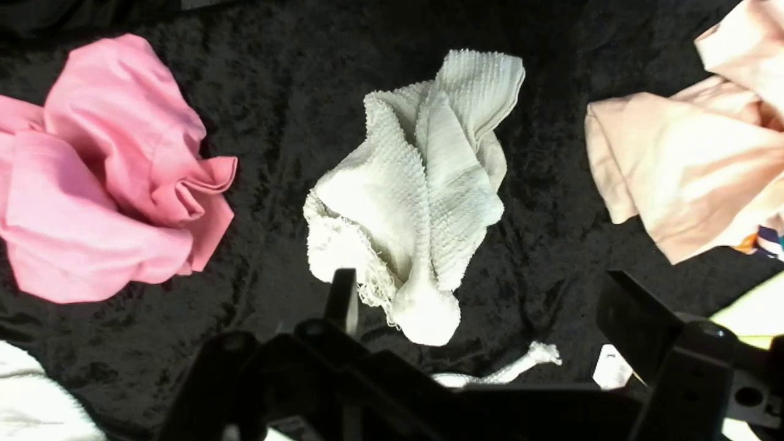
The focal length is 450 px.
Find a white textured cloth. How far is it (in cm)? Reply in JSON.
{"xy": [404, 206], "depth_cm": 30.7}
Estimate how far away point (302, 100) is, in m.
0.359
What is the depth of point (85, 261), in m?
0.308
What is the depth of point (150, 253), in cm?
31.1
